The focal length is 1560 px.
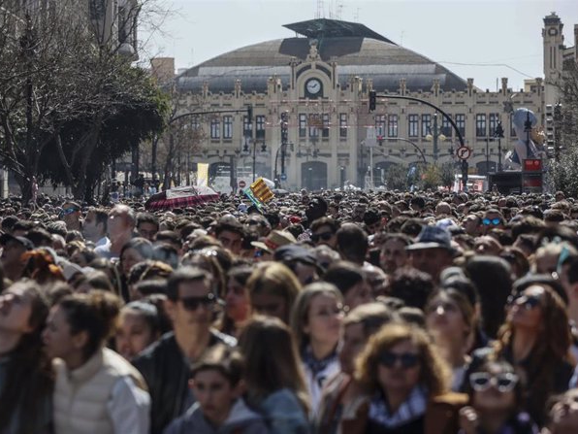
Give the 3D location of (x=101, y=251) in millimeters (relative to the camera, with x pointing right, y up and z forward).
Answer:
(-1801, -335, 15017)

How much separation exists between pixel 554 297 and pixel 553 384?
49cm

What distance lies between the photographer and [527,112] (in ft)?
184

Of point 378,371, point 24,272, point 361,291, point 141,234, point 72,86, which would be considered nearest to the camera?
point 378,371

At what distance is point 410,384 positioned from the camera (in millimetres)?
6371

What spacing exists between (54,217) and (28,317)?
19.0m

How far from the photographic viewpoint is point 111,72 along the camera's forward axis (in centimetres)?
4160

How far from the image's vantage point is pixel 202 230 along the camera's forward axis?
48.3 ft

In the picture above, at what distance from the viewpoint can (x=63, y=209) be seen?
2158cm

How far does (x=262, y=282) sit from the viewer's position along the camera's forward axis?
8.30 meters

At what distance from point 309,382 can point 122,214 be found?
7.57 m

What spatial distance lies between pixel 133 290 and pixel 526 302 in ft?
10.4

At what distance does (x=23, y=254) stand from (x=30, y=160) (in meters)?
28.3

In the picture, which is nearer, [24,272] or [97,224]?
[24,272]

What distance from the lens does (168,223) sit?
736 inches

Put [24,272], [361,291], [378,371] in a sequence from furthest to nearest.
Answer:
[24,272]
[361,291]
[378,371]

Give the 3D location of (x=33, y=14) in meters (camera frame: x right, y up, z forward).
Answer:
(-7.09, 5.63, 43.44)

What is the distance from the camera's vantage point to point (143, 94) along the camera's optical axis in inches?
2031

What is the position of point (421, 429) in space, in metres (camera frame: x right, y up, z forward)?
(0.54, -0.86, 6.34)

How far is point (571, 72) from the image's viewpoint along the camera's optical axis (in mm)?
58087

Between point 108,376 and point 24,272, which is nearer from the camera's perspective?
point 108,376

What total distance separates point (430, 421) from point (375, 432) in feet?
0.76

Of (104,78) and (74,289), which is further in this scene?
(104,78)
